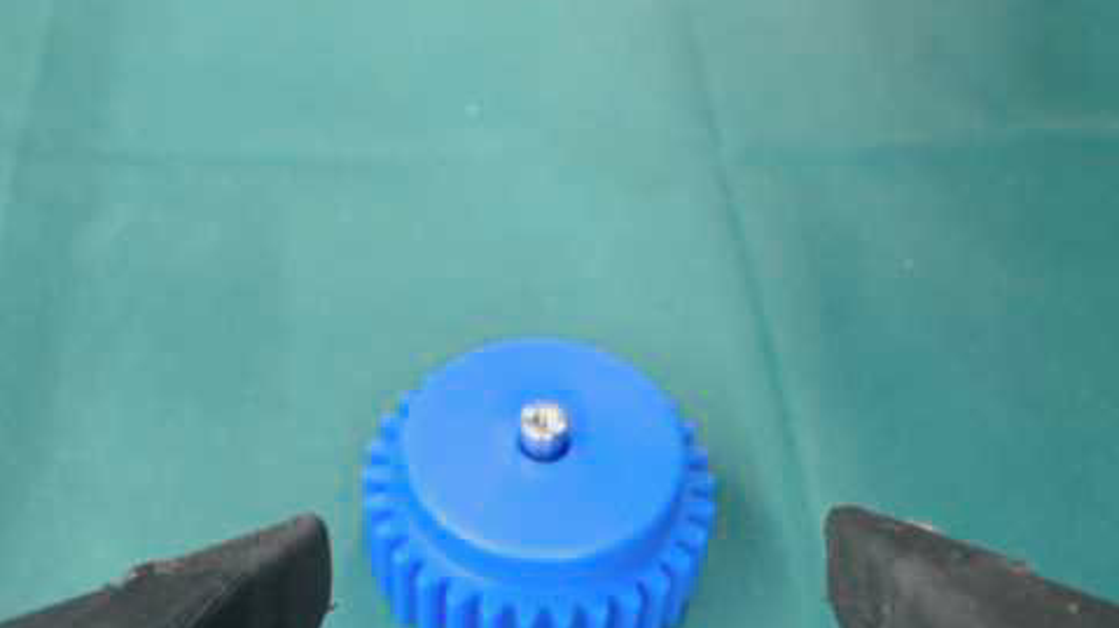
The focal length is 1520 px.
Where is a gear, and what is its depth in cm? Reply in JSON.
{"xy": [536, 486], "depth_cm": 37.3}
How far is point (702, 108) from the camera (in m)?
0.53
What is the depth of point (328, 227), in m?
0.48
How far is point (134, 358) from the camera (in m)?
0.44
